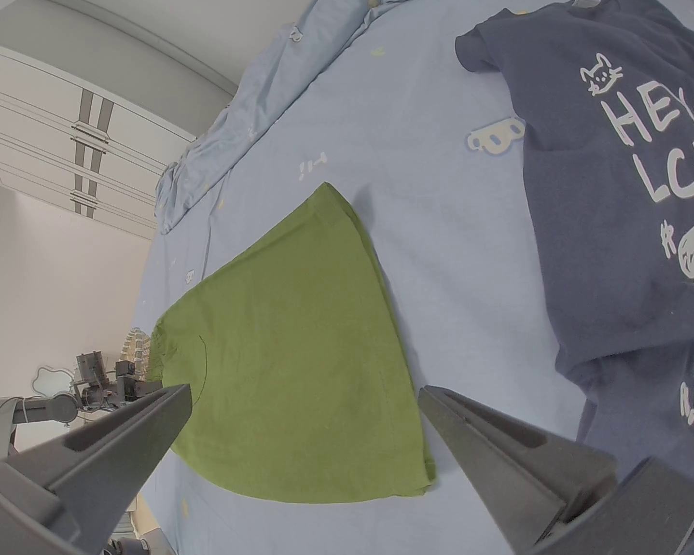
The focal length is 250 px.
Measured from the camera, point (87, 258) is 190.6 cm away.
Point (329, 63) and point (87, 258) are 328.9 cm apart.
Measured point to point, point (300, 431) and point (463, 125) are 30.3 cm apart.
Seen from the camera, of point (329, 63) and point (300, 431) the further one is point (329, 63).
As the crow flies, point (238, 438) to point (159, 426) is 21.8 cm.
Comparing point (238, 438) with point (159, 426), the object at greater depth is point (238, 438).
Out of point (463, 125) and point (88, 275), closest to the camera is point (463, 125).
